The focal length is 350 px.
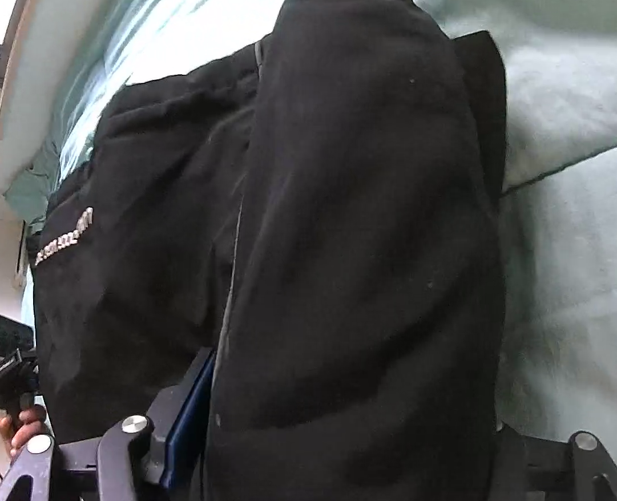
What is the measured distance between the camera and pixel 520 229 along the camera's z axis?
0.363 ft

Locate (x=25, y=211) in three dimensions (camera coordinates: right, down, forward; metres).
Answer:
(-0.788, -0.117, 0.719)

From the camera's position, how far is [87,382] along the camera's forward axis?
0.141 m

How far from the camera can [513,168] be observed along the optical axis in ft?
0.376

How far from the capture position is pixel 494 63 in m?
0.113

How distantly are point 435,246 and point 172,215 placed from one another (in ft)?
0.393

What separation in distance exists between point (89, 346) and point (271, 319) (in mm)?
126

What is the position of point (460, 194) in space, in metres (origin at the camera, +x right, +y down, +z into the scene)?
(0.035, -0.013, 0.074)

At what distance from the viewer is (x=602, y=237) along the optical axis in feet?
0.287

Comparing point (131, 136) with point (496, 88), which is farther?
point (131, 136)

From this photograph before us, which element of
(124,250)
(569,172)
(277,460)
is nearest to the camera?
(277,460)

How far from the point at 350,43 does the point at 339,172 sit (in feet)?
0.138

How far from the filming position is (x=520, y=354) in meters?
0.101

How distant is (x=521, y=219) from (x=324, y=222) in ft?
0.275

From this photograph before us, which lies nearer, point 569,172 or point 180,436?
point 180,436

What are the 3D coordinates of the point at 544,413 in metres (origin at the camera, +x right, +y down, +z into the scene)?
(0.081, 0.055, 0.089)

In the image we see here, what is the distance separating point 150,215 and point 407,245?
0.405ft

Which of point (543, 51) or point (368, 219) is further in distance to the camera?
point (543, 51)

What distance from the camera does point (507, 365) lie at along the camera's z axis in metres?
0.104

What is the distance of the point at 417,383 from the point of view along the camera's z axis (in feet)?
0.205

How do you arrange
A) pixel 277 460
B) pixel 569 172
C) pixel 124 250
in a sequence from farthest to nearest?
pixel 124 250 > pixel 569 172 > pixel 277 460

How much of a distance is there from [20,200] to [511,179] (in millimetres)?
1061

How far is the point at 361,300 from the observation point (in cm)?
6.8
